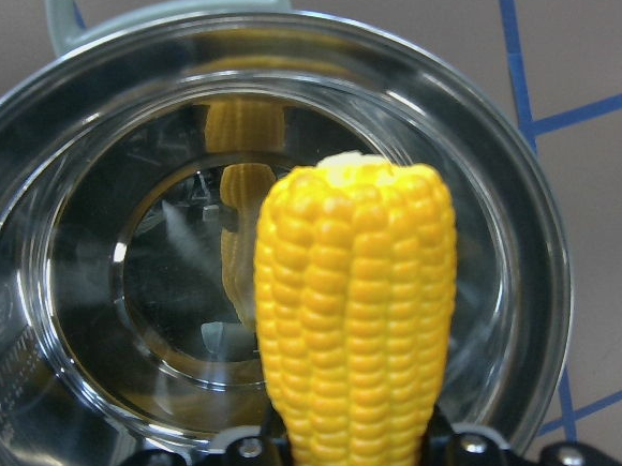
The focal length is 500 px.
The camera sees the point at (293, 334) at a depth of 0.108 m.
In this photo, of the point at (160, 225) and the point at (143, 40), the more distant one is the point at (160, 225).
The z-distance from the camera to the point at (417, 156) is 0.197 m.
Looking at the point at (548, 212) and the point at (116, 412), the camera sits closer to the point at (548, 212).
